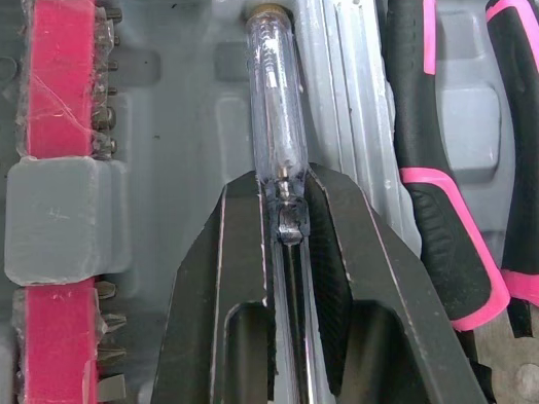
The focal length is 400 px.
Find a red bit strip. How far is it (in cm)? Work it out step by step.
Position in the image: (63, 66)
Edges: (28, 75), (93, 77)
Span in the image = √((93 - 28)² + (77 - 75)²) = 65 px
Real span ≈ 1.6 cm
Distance = focal length · real span / span in the image = 400 · 1.6 / 65 = 9.8 cm
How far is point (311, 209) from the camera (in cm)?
8.7
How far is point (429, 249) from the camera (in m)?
0.103
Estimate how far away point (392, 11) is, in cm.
11.5
